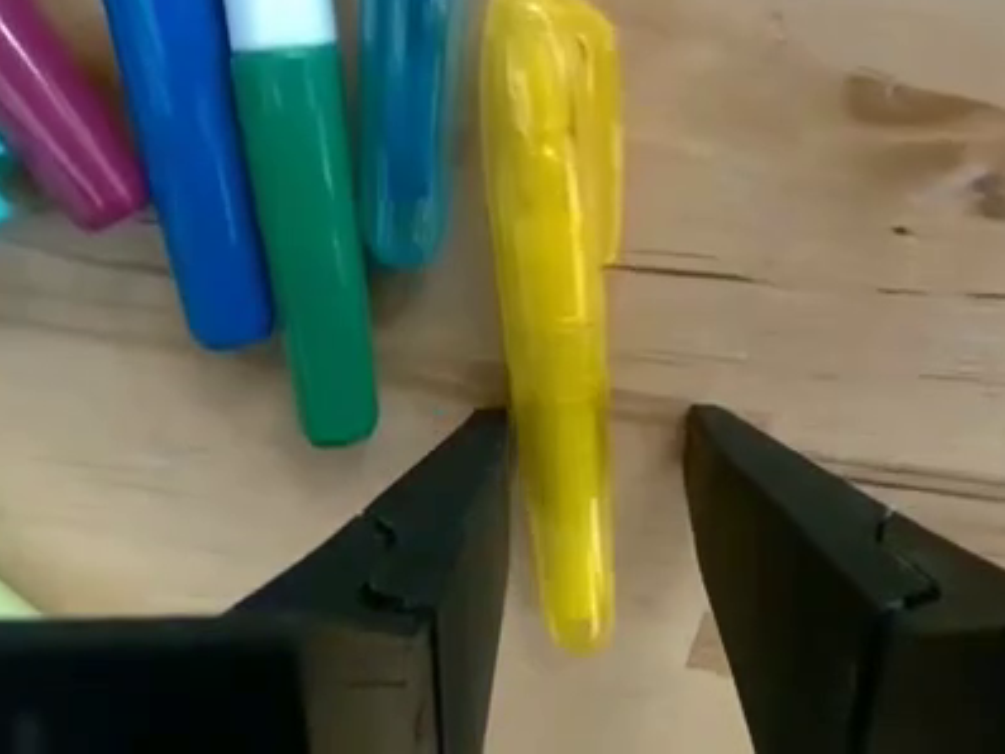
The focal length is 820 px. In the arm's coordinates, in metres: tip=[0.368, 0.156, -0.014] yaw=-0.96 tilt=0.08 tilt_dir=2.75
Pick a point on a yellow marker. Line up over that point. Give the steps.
Yellow marker: at (553, 325)
Going straight down, the gripper lands at: (607, 440)
Error right in the image ≈ -0.007 m
Error up in the image ≈ 0.020 m
Image right, in the arm's axes = (cos(yaw), sin(yaw)) = (cos(-0.96), sin(-0.96)) = (0.574, -0.819)
Image up, in the arm's axes = (-sin(yaw), cos(yaw)) = (0.819, 0.574)
Move = error right * image right + error up * image up = -0.007 * (0.574, -0.819) + 0.020 * (0.819, 0.574) = (0.012, 0.017) m
New position = tip + move = (0.368, 0.156) + (0.012, 0.017) = (0.380, 0.173) m
Distance to move = sqrt(0.012^2 + 0.017^2) = 0.021 m
Lined up to begin with (within 0.02 m)? 0.021 >= 0.02, so no
